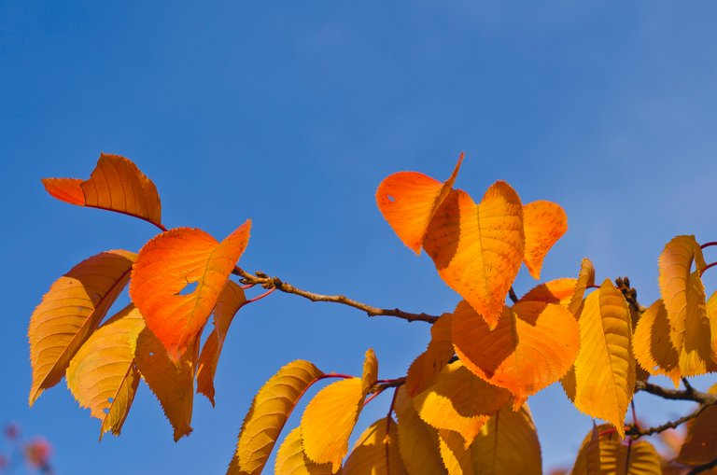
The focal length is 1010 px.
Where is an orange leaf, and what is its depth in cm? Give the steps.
Position in the image: (74, 314)
Endpoints: (31, 405), (117, 250)
Size in the image = sqrt((117 - 31)^2 + (405 - 250)^2) = 177 px
Real size ≈ 9.9 cm
Depth = focal length * real size / size in the image = 1010 * 9.9 / 177 = 56.5 cm
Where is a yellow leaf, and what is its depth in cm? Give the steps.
Position in the image: (606, 357)
Endpoints: (606, 279), (621, 436)
Size in the image = sqrt((621 - 606)^2 + (436 - 279)^2) = 158 px
Real size ≈ 8.0 cm
Depth = focal length * real size / size in the image = 1010 * 8.0 / 158 = 51.1 cm
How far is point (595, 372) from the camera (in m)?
0.508
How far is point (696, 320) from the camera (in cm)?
52.5
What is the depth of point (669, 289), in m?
0.518
